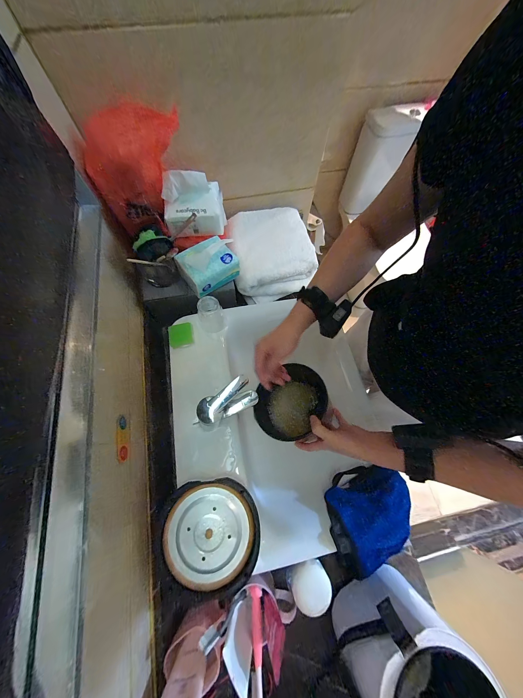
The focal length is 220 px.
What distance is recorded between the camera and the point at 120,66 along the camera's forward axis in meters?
0.43

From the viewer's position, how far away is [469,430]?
1.118 ft

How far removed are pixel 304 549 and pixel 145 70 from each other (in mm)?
968

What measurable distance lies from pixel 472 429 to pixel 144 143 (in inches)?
30.16

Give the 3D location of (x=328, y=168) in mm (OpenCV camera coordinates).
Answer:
(331, -896, 1105)

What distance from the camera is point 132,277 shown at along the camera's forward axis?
20.12 inches

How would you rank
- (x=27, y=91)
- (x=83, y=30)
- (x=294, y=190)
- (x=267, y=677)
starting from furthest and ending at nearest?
(x=294, y=190)
(x=267, y=677)
(x=83, y=30)
(x=27, y=91)

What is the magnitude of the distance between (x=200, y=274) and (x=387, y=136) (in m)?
1.03

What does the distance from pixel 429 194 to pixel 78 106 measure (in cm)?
70.2

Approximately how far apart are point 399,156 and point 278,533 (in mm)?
1378

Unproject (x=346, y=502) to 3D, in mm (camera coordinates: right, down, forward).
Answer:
(169, 305, 444)

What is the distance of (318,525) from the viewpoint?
1.402 feet

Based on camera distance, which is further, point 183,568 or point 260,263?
point 260,263

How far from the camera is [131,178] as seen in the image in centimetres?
45.7

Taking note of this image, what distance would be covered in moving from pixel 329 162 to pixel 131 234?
43.11 inches

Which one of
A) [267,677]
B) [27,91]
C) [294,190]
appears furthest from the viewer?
[294,190]

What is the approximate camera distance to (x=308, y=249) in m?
0.66

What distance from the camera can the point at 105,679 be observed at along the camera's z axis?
28.9 centimetres

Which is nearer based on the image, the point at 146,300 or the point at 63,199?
the point at 63,199

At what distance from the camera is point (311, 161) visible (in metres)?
0.62

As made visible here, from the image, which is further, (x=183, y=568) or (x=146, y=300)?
(x=146, y=300)

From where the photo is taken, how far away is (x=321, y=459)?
0.50m

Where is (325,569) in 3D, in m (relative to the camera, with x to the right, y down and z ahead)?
(0.116, 0.398, 0.402)
